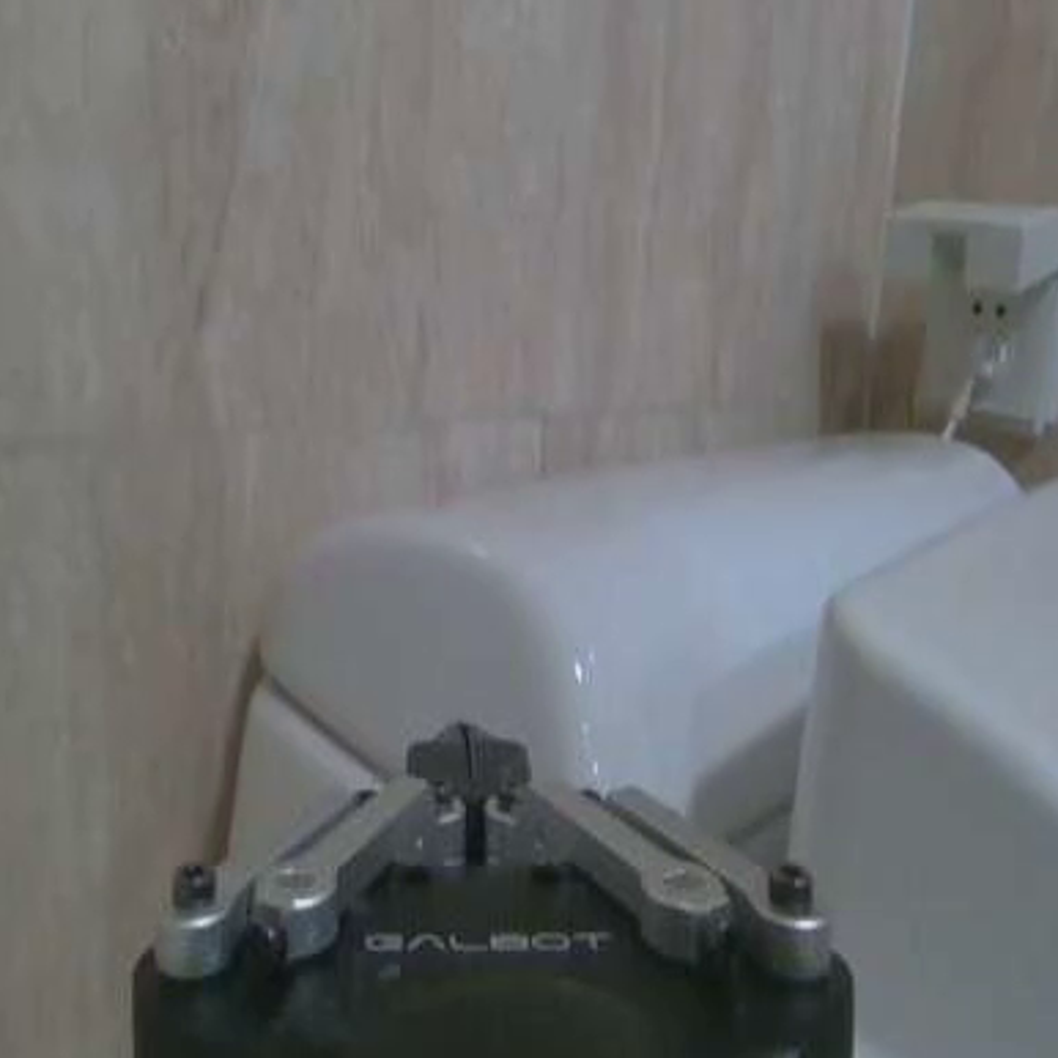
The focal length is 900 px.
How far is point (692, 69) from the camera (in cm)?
53.2
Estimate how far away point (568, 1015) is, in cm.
11.1
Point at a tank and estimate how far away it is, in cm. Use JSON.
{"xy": [620, 620], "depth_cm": 24.7}
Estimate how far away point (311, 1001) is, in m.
0.114
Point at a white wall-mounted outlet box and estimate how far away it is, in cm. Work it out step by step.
Position in the image: (999, 264)
Edge pixels: (983, 206), (983, 417)
Span in the image = 417 − 206 = 211 px
Actual span ≈ 15.3 cm
Depth = focal length × actual span ÷ span in the image = 900 × 15.3 ÷ 211 = 65.3 cm
